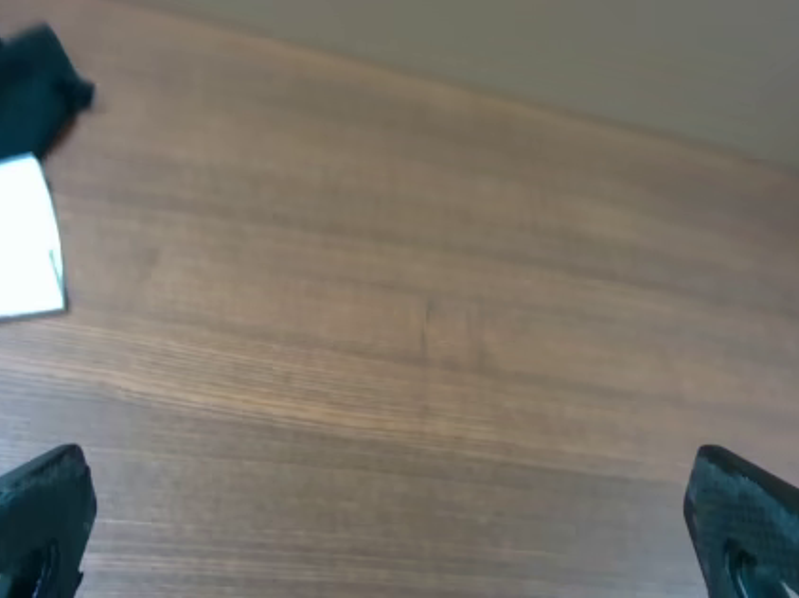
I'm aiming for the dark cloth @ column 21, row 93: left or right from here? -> left
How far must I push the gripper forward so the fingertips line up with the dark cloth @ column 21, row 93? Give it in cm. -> 33.4
